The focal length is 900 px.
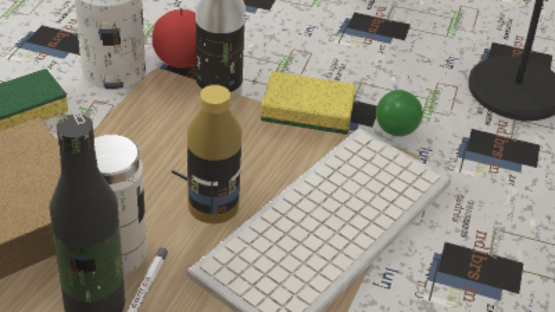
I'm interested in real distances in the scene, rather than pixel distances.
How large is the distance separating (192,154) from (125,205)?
4.10 inches

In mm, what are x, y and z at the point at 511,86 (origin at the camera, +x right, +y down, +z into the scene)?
(302, -90, 1165)

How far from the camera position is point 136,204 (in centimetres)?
86.6

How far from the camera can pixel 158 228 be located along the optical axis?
97.3 centimetres

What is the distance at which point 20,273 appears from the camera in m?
0.916

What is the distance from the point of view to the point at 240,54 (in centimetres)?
110.2

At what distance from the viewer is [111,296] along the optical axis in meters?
0.856

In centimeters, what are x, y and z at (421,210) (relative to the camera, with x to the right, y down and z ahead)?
(15.8, 5.9, 100.1)

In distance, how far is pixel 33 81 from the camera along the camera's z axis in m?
1.100

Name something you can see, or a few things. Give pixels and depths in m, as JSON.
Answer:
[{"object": "bottle", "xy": [214, 158], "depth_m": 0.917}, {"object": "keyboard", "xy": [318, 236], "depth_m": 0.955}]

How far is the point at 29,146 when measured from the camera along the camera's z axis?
0.984m

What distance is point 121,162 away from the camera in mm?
834
